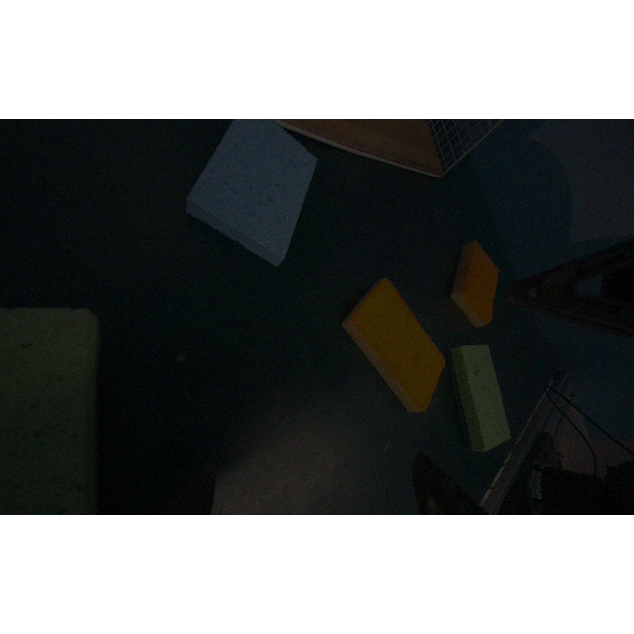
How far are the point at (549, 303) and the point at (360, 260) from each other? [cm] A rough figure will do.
around 16 centimeters

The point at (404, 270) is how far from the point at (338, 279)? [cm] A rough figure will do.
around 10 centimeters

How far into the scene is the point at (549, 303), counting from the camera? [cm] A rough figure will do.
around 18 centimeters

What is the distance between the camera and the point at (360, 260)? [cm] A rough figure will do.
around 24 centimeters

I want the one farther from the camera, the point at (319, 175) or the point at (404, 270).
the point at (404, 270)

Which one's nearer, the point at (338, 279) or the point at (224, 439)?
the point at (224, 439)

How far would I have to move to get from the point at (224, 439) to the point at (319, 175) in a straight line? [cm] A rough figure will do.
around 24 centimeters

